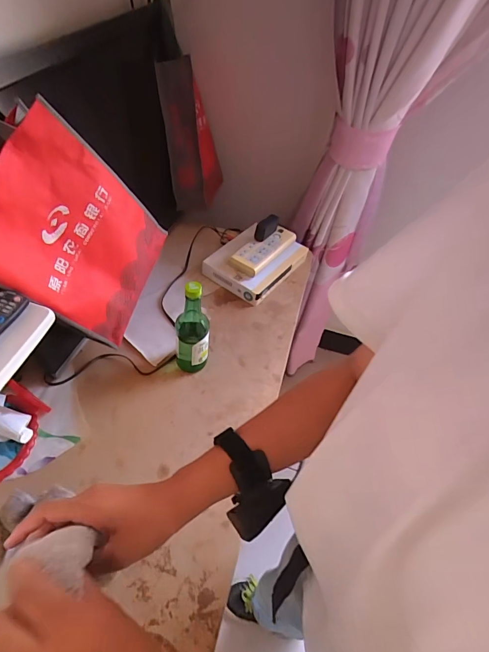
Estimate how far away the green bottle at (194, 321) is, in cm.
69.6
